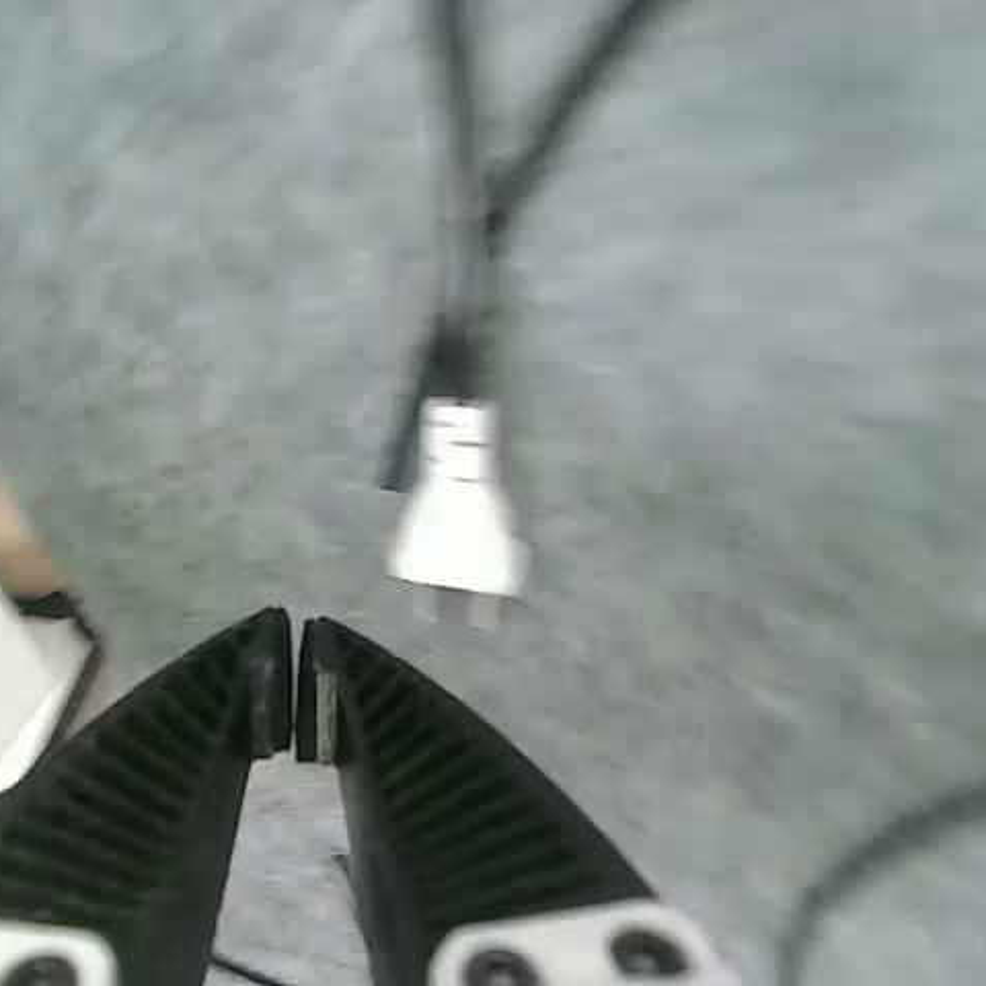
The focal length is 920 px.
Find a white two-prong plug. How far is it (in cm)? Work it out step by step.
Location: (454, 543)
Opposite edges: (452, 587), (492, 407)
Apparent size = sqrt((492 - 452)^2 + (587 - 407)^2) = 184 px
Actual size: about 3.6 cm
Depth = focal length * actual size / apparent size = 920 * 3.6 / 184 = 18.0 cm
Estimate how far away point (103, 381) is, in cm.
19.0
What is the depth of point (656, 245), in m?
0.15
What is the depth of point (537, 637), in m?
0.20
